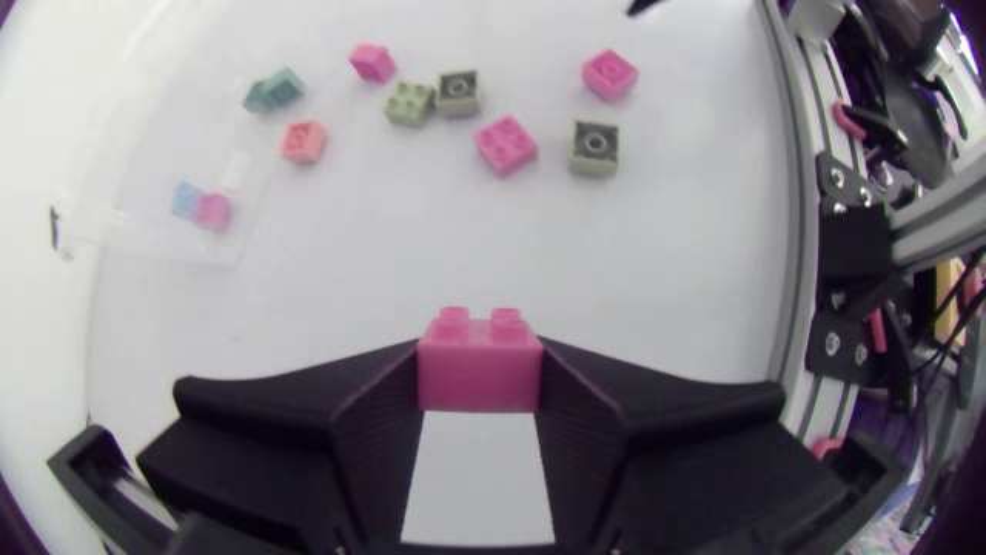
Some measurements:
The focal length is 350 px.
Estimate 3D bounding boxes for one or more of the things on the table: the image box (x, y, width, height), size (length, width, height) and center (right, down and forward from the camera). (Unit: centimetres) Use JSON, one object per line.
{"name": "teal toy brick", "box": [570, 120, 49, 56], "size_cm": [3.4, 3.1, 2.2], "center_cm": [6.8, -8.2, 21.5]}
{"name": "teal toy brick", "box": [436, 71, 45, 46], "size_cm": [3.6, 3.2, 2.2], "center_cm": [-2.3, -13.6, 23.7]}
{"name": "teal toy brick", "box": [384, 82, 50, 46], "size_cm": [3.2, 3.2, 2.2], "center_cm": [-6.1, -13.0, 24.1]}

